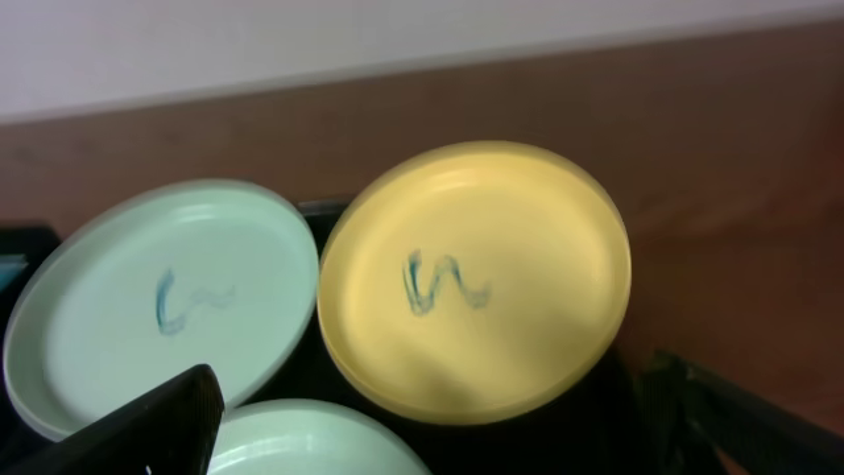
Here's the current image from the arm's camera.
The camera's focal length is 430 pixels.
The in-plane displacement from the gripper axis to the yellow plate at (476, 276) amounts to 4 centimeters to the right and 6 centimeters down.
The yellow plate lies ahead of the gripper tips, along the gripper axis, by 16 centimeters.
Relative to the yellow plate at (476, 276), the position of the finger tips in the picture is lower.
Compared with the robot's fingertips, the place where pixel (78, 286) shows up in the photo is higher.
